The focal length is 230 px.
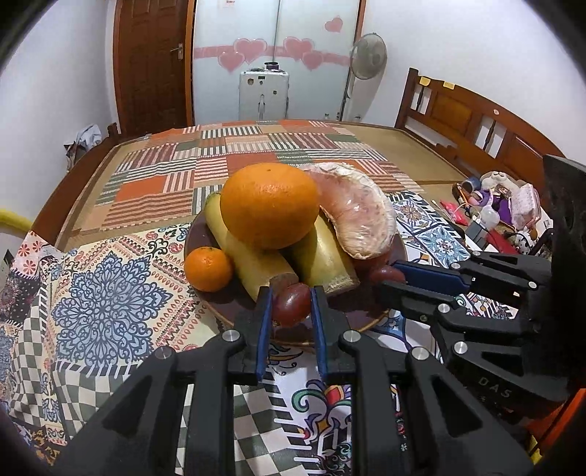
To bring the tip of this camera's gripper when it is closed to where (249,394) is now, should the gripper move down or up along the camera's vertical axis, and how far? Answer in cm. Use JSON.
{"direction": "down", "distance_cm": 6.6}

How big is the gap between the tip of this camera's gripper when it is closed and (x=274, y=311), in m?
0.022

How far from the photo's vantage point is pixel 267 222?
0.119 meters

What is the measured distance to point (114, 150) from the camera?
0.796 metres

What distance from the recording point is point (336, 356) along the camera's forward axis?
0.233ft

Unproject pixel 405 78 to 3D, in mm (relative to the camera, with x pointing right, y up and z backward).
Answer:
(847, 1189, -1228)

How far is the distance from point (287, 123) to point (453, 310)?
1.217 m

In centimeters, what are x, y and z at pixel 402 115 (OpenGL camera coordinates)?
(81.5, 89.9, -136.5)

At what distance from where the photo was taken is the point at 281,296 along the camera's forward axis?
11.6cm

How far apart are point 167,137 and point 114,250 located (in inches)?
37.51

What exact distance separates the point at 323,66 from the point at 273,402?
89.54 inches

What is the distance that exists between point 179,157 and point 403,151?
108.7 cm

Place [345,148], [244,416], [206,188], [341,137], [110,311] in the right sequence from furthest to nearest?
[341,137]
[345,148]
[206,188]
[110,311]
[244,416]

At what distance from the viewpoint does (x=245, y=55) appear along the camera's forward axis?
1396 millimetres

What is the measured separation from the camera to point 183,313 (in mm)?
154

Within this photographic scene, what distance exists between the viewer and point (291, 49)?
145.4 centimetres

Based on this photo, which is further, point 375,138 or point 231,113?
point 231,113

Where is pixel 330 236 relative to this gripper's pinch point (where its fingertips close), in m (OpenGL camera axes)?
(0.027, 0.034, -0.028)

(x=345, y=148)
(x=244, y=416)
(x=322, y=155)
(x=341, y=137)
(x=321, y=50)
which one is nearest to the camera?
(x=244, y=416)

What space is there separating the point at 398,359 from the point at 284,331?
0.263 feet

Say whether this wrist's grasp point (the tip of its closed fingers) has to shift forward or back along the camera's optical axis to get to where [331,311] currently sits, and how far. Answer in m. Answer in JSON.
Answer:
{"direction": "back", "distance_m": 0.036}

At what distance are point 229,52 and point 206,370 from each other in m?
2.074

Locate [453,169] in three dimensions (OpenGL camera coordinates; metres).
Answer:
(0.948, 0.397, -1.044)

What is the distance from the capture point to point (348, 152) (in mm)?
889

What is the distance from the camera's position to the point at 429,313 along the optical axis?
9.9 centimetres

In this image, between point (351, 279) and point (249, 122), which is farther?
point (249, 122)

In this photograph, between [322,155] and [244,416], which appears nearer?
[244,416]
